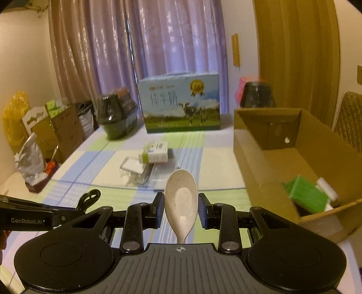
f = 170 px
What's the straight distance from pixel (273,119) over to pixel (290,73) in centimeters? No need to be exact.
Answer:
roughly 40 cm
From where the camera sits, does pixel (191,156) lie nearer than the white speckled spoon at pixel (181,203)? True or false?
Answer:
false
Where along the depth axis is pixel (70,170), counting from the camera in centimeters? No need to be exact.
Answer:
roughly 48 cm
